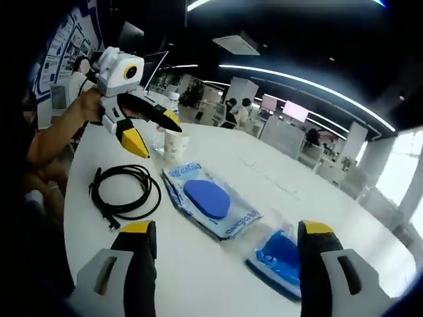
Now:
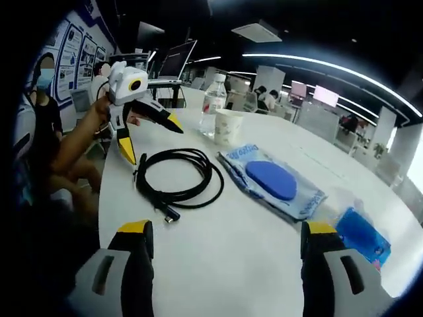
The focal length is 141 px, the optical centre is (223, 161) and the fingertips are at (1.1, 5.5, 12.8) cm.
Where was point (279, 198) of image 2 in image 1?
[209, 216]
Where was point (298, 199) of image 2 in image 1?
[228, 218]
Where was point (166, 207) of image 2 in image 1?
[111, 217]
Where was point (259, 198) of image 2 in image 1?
[188, 215]
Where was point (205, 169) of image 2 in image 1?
[146, 185]
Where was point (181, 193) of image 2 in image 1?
[122, 206]
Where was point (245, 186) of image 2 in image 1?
[178, 204]
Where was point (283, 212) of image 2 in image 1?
[209, 230]
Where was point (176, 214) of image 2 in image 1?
[117, 224]
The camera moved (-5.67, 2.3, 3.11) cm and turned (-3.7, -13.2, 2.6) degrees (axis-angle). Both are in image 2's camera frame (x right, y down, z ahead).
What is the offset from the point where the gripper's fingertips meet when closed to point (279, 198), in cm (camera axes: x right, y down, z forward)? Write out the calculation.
Same point in image 1: (209, 216)
Lens distortion: too large to triangulate
Depth ~ 21.0 cm
Right of the camera ~ 9.0 cm
Down from the camera ~ 6.0 cm
Offset = (right, down, depth) - fingertips = (9.0, 6.0, 21.0) - (1.1, 5.5, 12.8) = (7.9, 0.5, 8.2) cm
Between the fingers? no
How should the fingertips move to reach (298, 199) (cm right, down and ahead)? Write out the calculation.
Same point in image 1: (228, 218)
Lens distortion: too large to triangulate
Depth ~ 20.7 cm
Right of the camera ~ 12.6 cm
Down from the camera ~ 6.5 cm
Offset = (right, down, depth) - fingertips = (12.6, 6.5, 20.7) - (1.1, 5.5, 12.8) = (11.5, 1.0, 7.9) cm
Between the fingers? no
